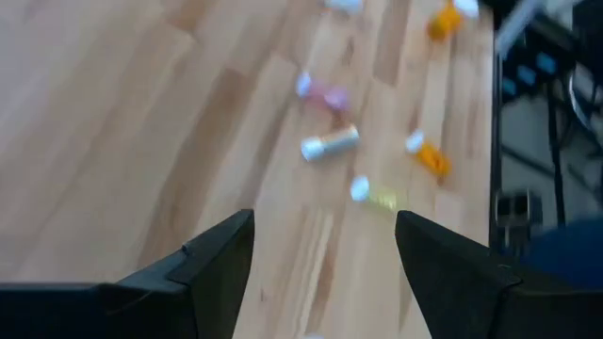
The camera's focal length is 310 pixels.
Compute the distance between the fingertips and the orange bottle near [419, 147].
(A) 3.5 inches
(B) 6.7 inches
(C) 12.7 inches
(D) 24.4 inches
C
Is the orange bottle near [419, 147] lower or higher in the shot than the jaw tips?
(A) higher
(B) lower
A
